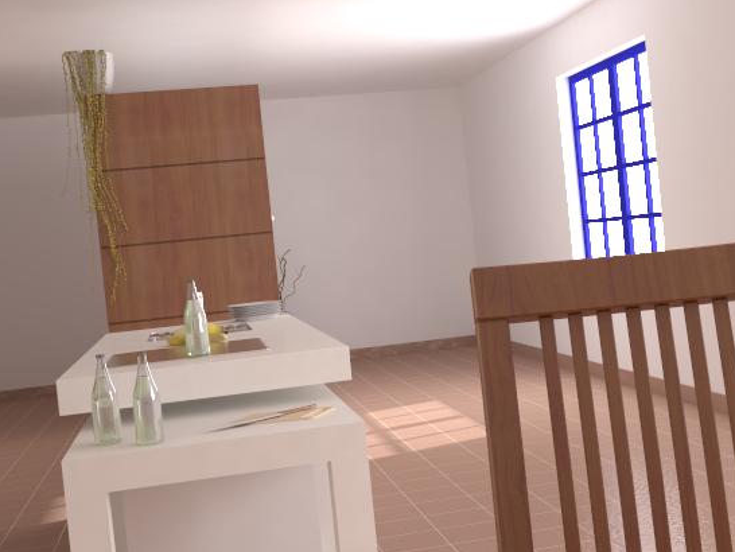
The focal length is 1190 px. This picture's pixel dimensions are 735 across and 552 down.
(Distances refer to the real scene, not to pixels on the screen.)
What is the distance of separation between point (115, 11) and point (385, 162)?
493 centimetres

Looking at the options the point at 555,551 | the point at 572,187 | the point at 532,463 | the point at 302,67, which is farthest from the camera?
the point at 302,67

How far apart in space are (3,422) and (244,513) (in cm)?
638

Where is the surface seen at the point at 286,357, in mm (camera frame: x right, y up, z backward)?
(-234, -236, -3504)

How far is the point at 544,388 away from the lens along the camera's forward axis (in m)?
7.96

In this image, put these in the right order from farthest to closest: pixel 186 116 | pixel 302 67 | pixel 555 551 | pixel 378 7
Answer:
pixel 302 67, pixel 378 7, pixel 186 116, pixel 555 551

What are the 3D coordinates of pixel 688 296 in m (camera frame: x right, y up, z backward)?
(0.33, -0.02, -1.22)

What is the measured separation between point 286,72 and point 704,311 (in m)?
4.39

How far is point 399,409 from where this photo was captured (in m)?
7.71

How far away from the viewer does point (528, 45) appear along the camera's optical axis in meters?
9.09

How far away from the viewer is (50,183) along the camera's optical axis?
10925 millimetres

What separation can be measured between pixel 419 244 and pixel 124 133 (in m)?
5.36

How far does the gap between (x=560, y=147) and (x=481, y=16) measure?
1274 mm

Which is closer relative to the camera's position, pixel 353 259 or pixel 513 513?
pixel 513 513

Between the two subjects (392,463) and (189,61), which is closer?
(392,463)

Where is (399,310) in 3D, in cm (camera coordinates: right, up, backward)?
(31, -33, -1141)

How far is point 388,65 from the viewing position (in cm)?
963

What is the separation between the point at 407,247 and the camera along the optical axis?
37.4ft

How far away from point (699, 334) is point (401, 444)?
5.24 meters

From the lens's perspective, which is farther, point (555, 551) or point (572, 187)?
point (572, 187)

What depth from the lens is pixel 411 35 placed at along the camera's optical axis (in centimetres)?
830

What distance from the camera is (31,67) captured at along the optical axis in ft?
27.4

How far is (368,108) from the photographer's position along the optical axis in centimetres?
1133
